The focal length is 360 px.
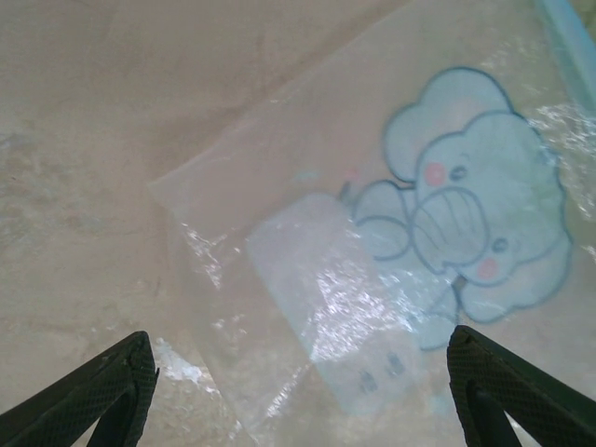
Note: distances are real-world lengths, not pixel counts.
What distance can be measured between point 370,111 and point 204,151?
10.3 centimetres

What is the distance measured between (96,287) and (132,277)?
2.1cm

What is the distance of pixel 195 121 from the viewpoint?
207mm

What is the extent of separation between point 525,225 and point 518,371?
0.702ft

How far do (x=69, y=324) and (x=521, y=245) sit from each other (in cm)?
29.4

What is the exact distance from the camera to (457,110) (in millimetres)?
231

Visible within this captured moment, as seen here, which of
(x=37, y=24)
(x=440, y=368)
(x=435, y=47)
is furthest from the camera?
(x=440, y=368)

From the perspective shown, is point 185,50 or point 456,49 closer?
point 185,50

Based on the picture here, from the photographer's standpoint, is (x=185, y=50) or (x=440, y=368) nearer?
(x=185, y=50)

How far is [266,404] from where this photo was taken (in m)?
0.23

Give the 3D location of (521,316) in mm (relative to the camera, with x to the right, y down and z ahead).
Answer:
(161, 67, 255)

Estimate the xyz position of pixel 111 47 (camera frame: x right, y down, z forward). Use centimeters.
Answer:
(-10.0, -9.5, 19.6)

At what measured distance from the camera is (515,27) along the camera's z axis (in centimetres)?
23.1

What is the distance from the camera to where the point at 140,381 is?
89mm

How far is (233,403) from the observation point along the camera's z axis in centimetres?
22.9

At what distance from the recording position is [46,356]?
0.21 meters

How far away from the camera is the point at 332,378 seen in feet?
0.78
